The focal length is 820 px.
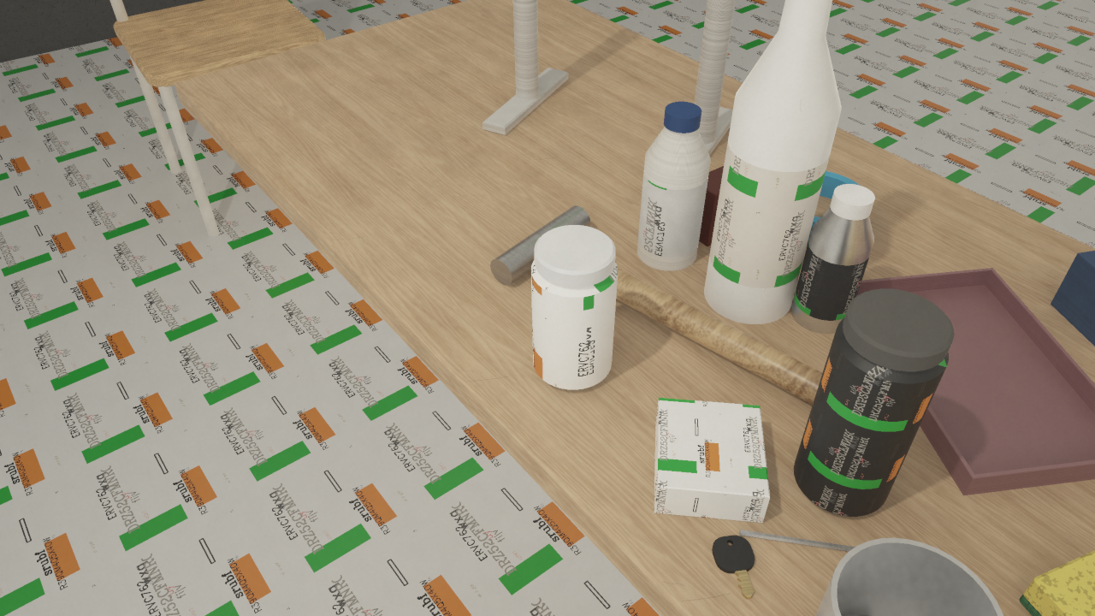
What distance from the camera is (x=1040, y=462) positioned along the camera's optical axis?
578 millimetres

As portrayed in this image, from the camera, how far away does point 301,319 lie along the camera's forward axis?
6.371 feet

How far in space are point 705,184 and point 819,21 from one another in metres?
0.184

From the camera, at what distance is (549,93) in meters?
1.000

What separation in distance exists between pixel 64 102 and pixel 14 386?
4.599 feet

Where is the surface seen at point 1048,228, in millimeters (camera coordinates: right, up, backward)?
(486, 77, -793)

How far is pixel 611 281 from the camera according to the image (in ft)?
1.893

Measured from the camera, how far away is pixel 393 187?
85.2 cm

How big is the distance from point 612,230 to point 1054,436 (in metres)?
0.403

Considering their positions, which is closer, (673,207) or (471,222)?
(673,207)

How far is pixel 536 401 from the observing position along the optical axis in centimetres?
62.7

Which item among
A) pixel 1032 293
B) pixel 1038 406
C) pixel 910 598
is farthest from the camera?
pixel 1032 293

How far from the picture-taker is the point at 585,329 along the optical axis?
0.588m

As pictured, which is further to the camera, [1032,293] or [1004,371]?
[1032,293]

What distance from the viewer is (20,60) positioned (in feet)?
9.917

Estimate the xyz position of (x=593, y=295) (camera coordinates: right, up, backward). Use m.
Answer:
(0.032, 0.009, -0.568)

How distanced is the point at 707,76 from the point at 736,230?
0.269 metres
